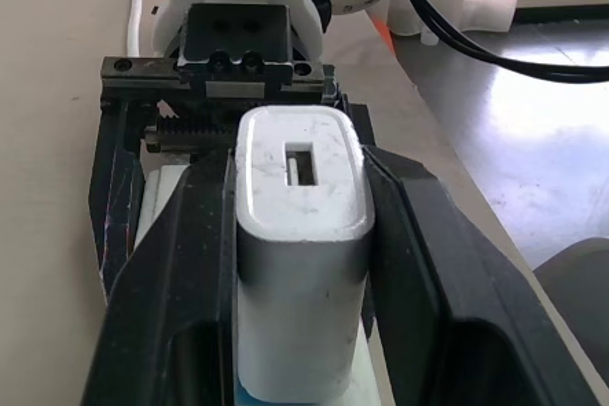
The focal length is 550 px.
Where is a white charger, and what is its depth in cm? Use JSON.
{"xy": [301, 269], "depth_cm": 8.4}
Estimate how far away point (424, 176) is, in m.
0.08
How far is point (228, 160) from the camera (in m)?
0.09
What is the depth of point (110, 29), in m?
0.33
